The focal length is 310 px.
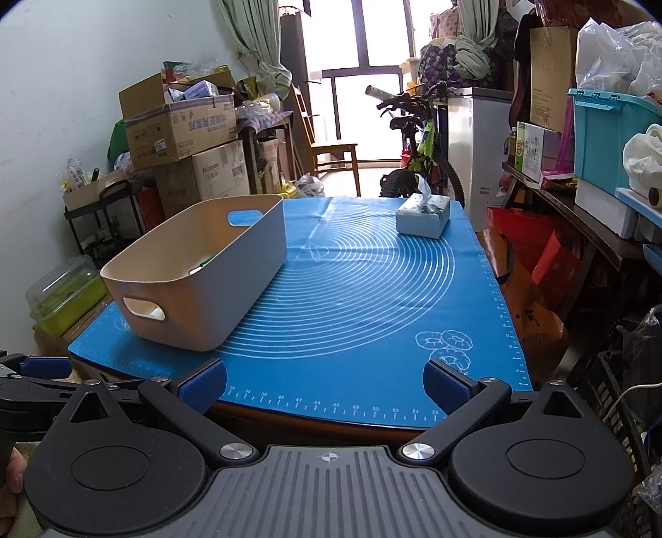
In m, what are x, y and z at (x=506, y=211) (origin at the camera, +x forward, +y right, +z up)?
(1.129, 0.741, 0.338)

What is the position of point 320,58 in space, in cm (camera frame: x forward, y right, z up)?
(262.0, -12.4, 248.3)

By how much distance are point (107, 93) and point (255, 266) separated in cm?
166.6

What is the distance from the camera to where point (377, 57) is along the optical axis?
257.3 centimetres

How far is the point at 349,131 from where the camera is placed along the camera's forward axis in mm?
3105

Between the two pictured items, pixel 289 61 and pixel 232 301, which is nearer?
pixel 232 301

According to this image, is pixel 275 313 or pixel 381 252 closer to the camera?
pixel 275 313

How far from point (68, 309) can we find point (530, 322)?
4.868 ft

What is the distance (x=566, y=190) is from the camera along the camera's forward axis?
0.793m

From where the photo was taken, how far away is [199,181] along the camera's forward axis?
1126 mm

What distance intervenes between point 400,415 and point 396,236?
1.353ft

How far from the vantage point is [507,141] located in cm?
126.7

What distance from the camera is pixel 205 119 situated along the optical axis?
107.8 cm

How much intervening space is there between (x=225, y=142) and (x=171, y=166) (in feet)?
0.959

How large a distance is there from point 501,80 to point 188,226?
2.303 m

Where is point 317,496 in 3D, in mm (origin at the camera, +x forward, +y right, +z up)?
(46, -2, -36)

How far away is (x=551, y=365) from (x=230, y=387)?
864 millimetres

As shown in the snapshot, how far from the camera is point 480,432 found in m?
0.060

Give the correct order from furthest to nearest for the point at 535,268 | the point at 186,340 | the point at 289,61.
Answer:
the point at 289,61, the point at 535,268, the point at 186,340

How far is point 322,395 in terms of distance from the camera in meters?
0.311

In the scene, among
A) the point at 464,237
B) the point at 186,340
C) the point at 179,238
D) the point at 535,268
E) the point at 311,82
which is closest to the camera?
the point at 186,340

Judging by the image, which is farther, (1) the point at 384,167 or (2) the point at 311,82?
(1) the point at 384,167

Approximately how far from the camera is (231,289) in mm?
382
